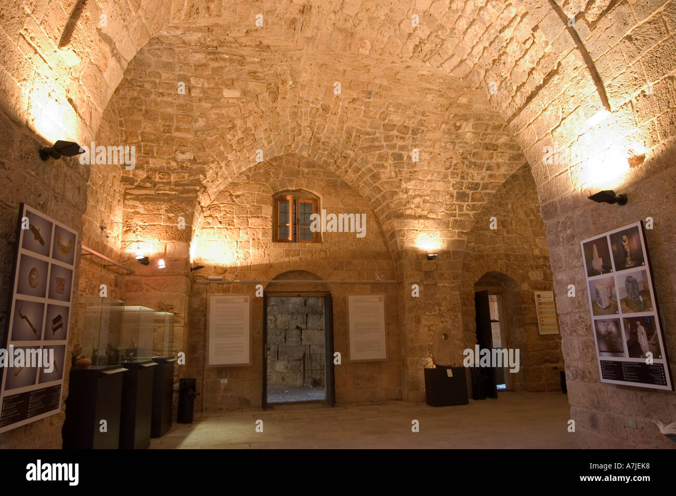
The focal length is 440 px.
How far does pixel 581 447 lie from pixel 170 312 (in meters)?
5.43

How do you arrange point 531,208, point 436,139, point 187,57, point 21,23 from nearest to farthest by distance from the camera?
point 21,23 < point 187,57 < point 436,139 < point 531,208

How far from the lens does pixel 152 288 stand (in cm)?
654

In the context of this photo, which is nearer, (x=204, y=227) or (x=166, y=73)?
(x=166, y=73)

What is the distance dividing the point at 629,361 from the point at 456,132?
16.2 ft

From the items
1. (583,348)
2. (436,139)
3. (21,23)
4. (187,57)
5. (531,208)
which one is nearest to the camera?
(21,23)

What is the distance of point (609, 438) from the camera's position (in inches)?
126

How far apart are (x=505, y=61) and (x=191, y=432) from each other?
557cm

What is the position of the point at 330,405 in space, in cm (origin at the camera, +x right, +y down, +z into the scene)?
(-13, 276, 763)

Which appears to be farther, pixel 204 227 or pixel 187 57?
pixel 204 227

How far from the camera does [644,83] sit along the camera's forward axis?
2.88m

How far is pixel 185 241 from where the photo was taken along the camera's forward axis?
6.71 metres

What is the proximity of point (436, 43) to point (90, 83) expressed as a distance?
3112 millimetres

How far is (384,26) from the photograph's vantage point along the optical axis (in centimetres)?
455

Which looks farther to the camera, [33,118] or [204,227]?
[204,227]

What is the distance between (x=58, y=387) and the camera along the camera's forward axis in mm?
2682

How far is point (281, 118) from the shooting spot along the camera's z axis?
6766 millimetres

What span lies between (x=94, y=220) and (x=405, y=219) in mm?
4978

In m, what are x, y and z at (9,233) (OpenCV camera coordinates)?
(-1.72, -0.07, 2.28)

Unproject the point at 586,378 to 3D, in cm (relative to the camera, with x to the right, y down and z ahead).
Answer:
(197, 103, 345)

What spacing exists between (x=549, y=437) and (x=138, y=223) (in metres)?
6.15

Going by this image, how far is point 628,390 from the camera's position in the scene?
3057 millimetres

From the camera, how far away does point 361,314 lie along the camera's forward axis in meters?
8.06
